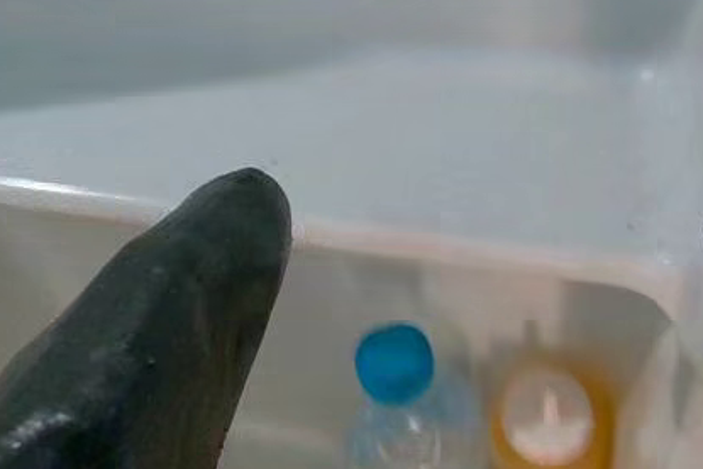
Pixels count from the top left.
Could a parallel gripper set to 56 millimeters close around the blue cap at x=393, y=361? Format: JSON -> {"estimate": true}
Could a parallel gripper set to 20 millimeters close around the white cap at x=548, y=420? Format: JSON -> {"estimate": false}
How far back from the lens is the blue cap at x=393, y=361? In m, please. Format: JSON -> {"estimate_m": 0.268}
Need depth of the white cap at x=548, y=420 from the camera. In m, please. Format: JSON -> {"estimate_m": 0.276}
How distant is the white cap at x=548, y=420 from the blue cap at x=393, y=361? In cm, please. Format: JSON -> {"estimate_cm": 6.7}
